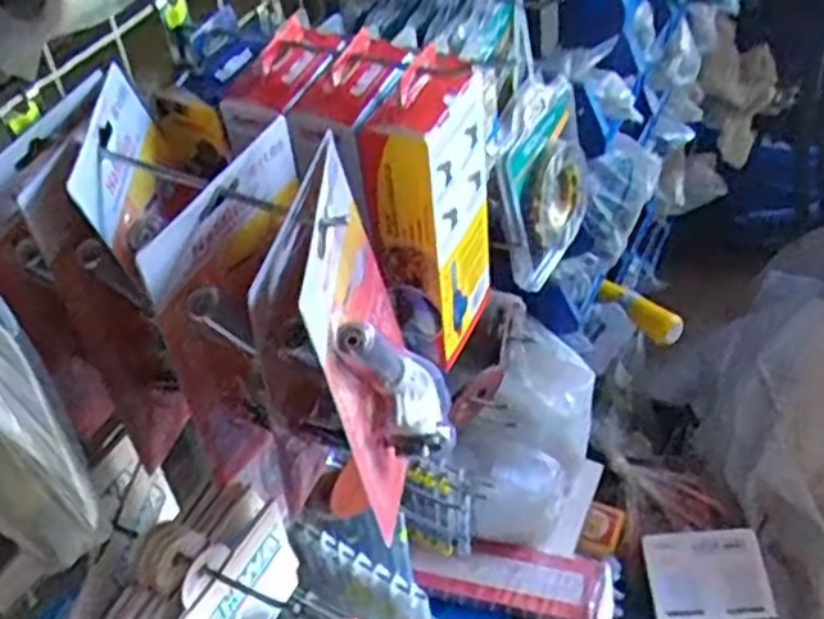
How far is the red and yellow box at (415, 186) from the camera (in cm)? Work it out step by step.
Opposite edges: (436, 48), (446, 368)
Real size ≈ 21.2 cm
Size in pixels = √((446 − 436)² + (368 − 48)²) = 320 px
Focal length ≈ 830 px
Depth = focal length × real size ÷ size in pixels = 830 × 21.2 ÷ 320 = 55.0 cm
